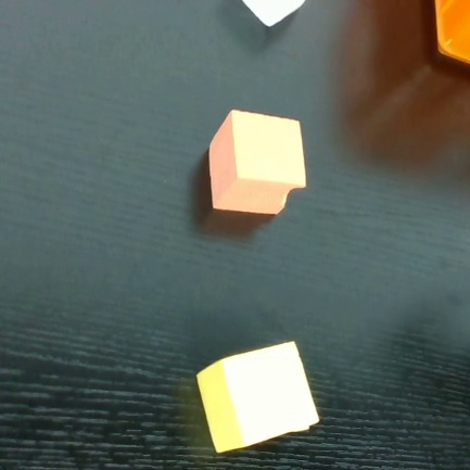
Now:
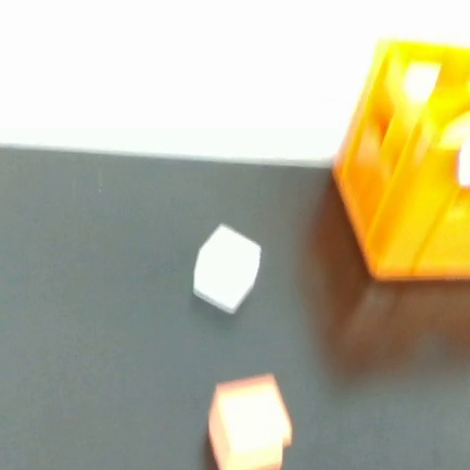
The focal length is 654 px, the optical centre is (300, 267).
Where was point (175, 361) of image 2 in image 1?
[189, 62]
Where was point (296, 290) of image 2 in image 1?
[347, 34]
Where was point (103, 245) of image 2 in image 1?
out of view
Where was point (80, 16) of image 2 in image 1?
out of view
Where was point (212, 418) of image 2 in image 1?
[219, 137]
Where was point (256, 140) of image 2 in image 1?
out of view
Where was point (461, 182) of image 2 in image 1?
out of view
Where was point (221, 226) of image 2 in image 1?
out of view
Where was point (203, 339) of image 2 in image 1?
[228, 48]
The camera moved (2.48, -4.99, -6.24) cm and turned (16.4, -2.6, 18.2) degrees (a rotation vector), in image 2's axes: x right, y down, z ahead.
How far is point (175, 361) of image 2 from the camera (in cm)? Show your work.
In image 1: (189, 62)
Lens distortion: small
Corrected for the turn = (189, 62) rotated by (-16.4, 2.6, -18.2) degrees = (196, 291)
Parallax in y = 291 - 361 = -70 px
Pixels from centre = 291 - 267 = 24 px
Depth = (focal length * move down - pixels from centre * move ahead) / parallax = (654 * (-4.99) - 24 * (-6.24)) / (-70) = (-3263.46 - (-149.76)) / (-70) = -3113.7 / (-70) = 44.5 cm
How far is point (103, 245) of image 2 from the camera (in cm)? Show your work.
In image 1: out of view, so can't triangulate
Estimated depth: about 50.4 cm
